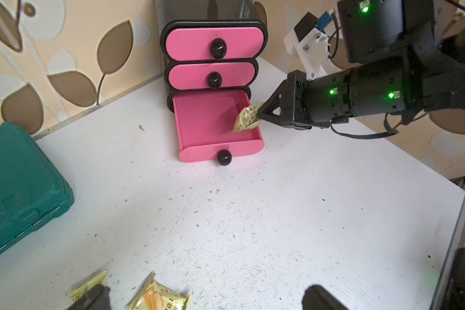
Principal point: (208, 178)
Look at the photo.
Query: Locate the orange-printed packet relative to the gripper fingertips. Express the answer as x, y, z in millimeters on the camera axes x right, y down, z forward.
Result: (-71, 108, 188)
